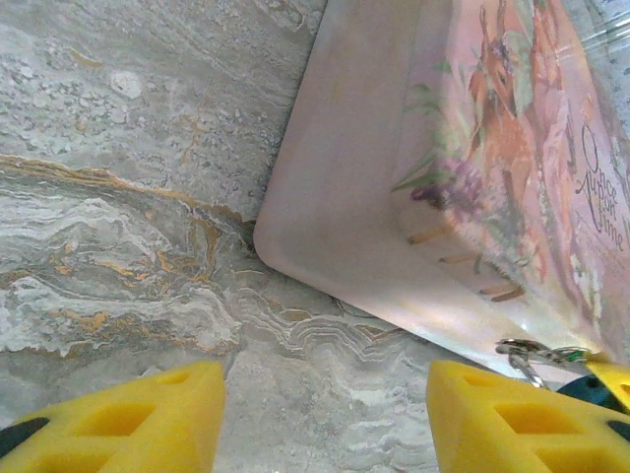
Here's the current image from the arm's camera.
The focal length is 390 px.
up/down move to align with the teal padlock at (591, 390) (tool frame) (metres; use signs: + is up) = -0.055
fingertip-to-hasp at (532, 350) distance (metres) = 0.109
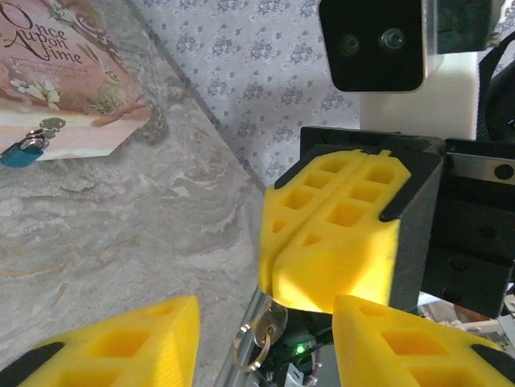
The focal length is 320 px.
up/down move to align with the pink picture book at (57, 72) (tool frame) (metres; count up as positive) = 0.047
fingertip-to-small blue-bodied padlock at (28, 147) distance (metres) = 0.297
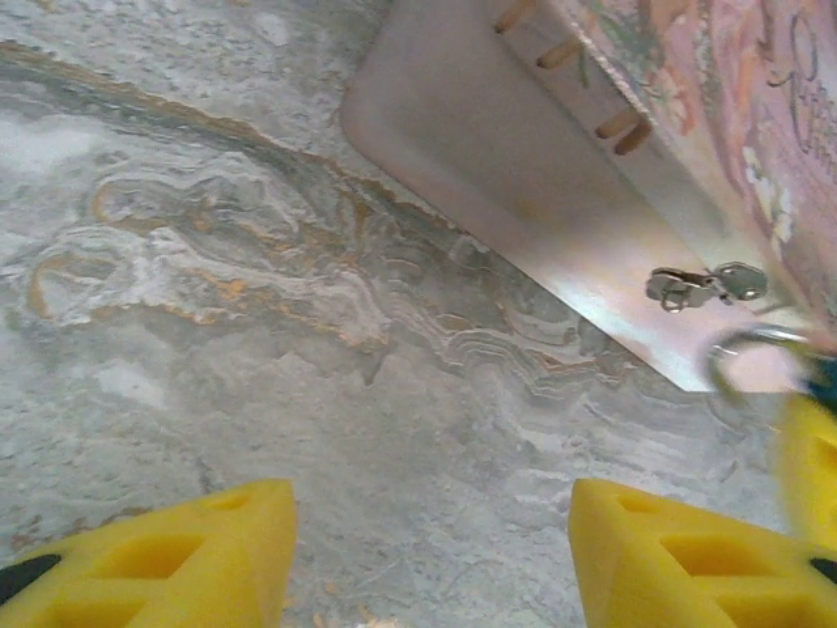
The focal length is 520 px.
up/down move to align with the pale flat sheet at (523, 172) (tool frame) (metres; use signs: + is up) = 0.044
